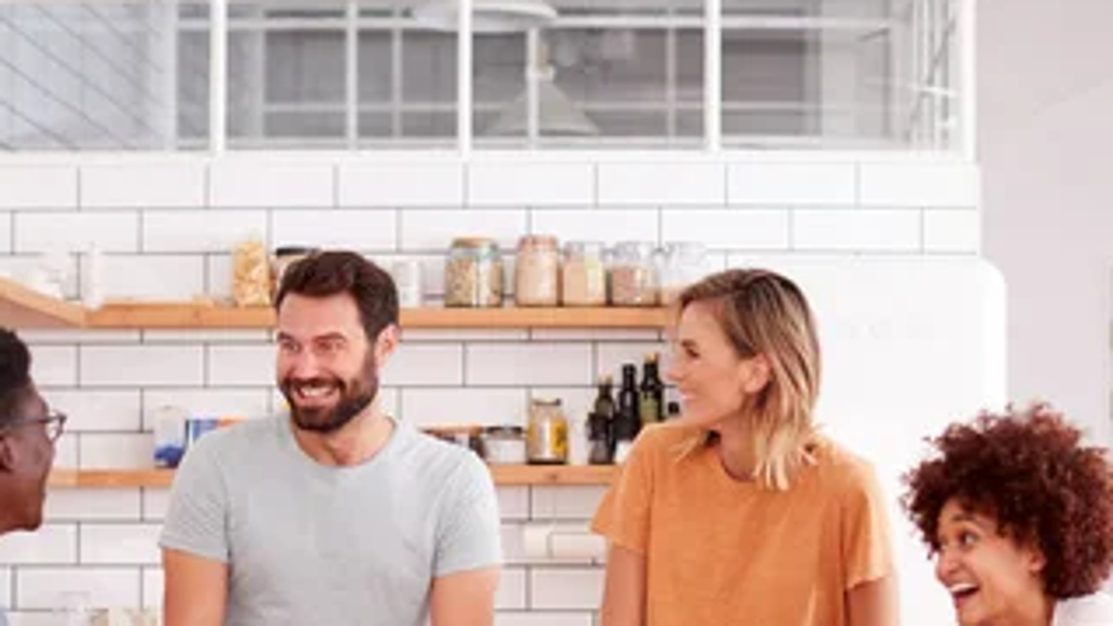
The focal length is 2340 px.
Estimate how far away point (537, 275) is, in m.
5.40
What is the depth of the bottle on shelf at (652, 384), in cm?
545.7
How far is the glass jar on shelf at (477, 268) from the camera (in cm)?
542.6
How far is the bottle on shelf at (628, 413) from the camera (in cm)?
545.3
